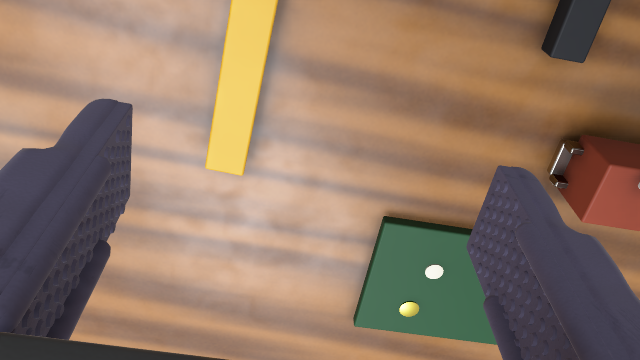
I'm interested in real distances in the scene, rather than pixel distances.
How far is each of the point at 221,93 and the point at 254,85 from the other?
0.080 feet

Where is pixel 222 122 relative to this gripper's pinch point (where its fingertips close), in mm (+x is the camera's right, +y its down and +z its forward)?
(-69, -42, 261)

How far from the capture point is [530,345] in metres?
0.121

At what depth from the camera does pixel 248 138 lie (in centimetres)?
42.2

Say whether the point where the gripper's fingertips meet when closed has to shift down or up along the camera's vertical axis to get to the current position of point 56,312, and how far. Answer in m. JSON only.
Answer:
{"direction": "down", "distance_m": 0.025}

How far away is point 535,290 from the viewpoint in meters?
0.122

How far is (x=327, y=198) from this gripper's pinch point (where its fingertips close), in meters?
0.322

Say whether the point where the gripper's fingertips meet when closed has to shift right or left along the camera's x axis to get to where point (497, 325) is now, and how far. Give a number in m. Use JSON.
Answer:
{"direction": "right", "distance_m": 0.043}

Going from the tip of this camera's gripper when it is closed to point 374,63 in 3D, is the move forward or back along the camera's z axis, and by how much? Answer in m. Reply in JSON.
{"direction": "forward", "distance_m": 0.263}

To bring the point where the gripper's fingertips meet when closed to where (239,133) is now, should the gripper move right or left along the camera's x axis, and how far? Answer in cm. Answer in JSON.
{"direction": "left", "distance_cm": 5.7}

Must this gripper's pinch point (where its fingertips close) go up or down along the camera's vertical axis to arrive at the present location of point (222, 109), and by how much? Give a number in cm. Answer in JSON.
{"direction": "up", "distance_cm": 5.1}

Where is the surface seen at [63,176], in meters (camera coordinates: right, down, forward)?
(-0.049, -0.001, 0.109)

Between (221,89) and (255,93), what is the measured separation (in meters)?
0.024

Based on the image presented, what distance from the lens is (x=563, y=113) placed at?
0.439 meters

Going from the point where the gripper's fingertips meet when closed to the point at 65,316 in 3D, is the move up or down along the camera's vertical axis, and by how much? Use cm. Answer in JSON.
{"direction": "down", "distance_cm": 2.6}

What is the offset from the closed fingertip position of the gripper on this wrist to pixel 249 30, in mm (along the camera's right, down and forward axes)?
(-45, -100, 228)

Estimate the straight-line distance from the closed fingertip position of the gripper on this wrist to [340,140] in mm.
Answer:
297

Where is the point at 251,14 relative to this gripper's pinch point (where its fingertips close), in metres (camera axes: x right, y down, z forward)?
(-0.043, -0.109, 0.222)

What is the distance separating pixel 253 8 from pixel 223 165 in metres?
0.121

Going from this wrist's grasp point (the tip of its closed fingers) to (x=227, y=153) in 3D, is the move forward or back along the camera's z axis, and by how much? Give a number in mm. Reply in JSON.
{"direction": "forward", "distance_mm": 274}
